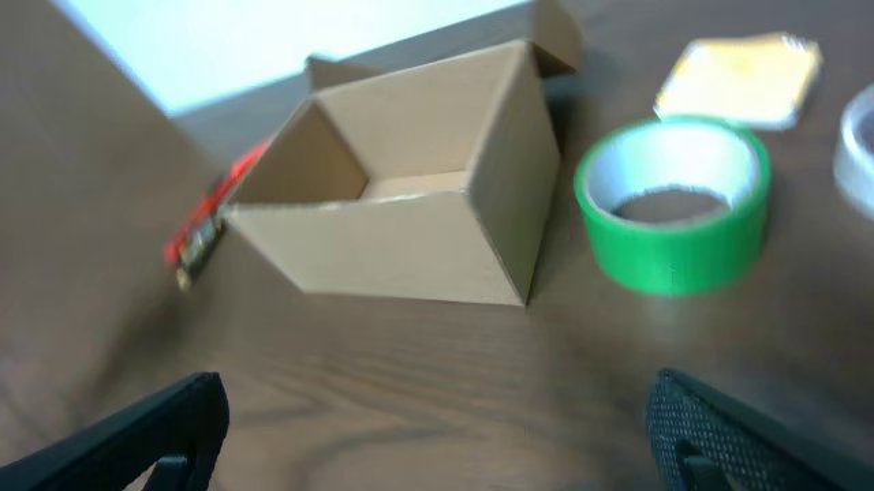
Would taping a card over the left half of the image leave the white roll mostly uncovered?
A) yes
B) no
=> A
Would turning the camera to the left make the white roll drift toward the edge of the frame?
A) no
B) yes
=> B
